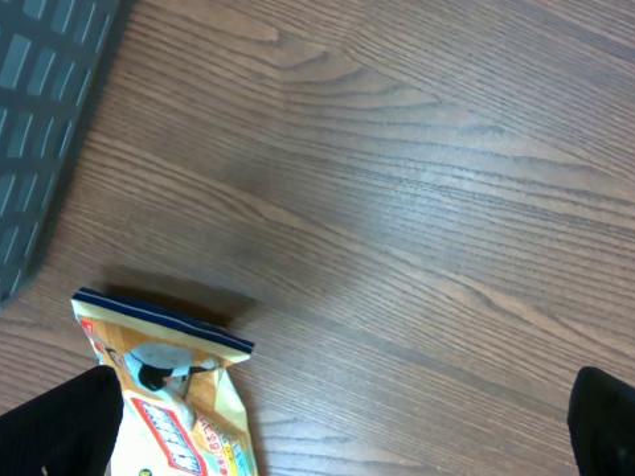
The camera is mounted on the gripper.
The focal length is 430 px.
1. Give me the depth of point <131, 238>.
0.348m
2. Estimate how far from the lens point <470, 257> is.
0.341m
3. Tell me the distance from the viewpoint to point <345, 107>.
0.329m
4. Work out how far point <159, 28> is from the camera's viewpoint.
0.326m
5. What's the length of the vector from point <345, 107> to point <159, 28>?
0.151m
